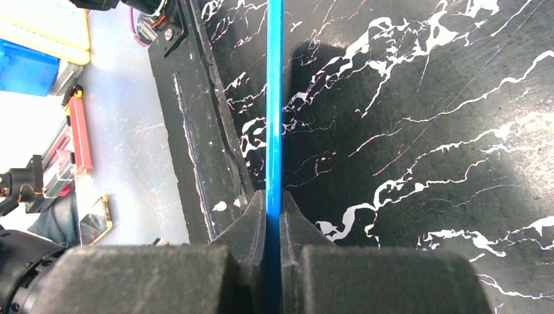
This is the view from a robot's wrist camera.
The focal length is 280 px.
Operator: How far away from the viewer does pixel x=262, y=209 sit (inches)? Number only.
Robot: 4.5
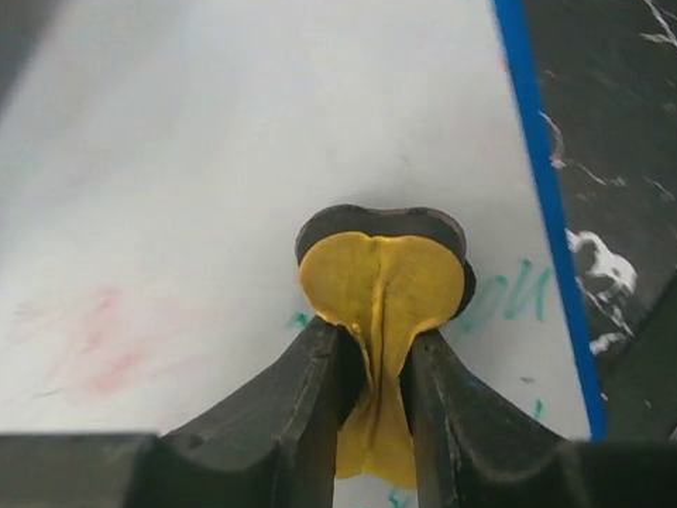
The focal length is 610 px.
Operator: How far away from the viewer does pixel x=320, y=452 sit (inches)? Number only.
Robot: 3.9
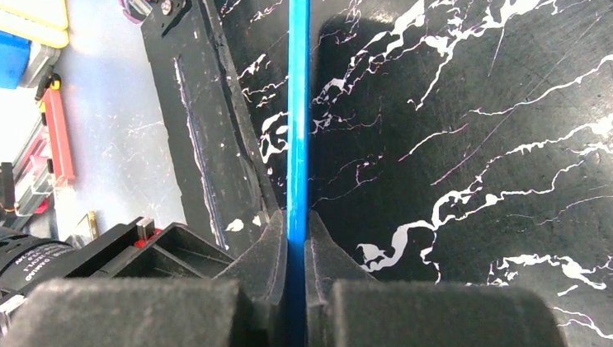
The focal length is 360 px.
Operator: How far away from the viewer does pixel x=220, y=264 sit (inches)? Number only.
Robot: 8.3
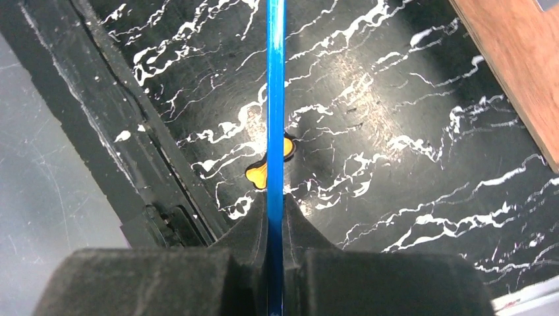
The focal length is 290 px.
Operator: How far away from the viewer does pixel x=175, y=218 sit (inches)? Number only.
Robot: 16.9
